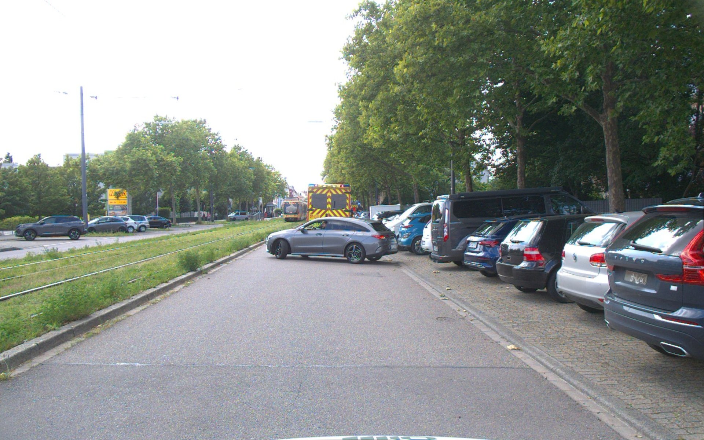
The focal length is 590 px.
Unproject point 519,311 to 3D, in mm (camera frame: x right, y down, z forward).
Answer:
(2519, 1419, 9232)

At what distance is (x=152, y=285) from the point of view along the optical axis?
37.0 feet

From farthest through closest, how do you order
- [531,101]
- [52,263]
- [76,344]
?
[531,101] → [52,263] → [76,344]

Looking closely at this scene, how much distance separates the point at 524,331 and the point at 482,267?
216 inches

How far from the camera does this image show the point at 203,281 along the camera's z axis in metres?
13.3

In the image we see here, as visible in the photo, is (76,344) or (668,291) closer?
(668,291)

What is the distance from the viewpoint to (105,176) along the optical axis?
54460mm

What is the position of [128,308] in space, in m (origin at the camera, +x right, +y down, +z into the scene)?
(-3.51, 1.34, 9.06)

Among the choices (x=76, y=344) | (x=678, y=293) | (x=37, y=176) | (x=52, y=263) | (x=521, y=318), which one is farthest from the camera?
(x=37, y=176)

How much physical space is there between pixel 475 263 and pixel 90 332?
28.0ft

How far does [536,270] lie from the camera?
10.0m

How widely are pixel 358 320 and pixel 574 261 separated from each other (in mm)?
3216

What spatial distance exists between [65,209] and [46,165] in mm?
4806

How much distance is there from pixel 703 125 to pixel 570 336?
911 inches

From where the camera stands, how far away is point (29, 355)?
6130mm

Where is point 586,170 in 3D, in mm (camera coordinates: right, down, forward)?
(12608, -2426, 32666)

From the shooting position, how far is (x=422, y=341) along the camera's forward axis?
23.9 feet

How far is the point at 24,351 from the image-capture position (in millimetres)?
6167

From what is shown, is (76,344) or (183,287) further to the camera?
(183,287)

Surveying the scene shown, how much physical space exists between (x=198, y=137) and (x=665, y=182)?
60.2 metres

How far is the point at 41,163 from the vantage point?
5436 centimetres

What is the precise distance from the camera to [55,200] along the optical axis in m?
53.7

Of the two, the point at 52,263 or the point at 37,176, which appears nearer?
the point at 52,263
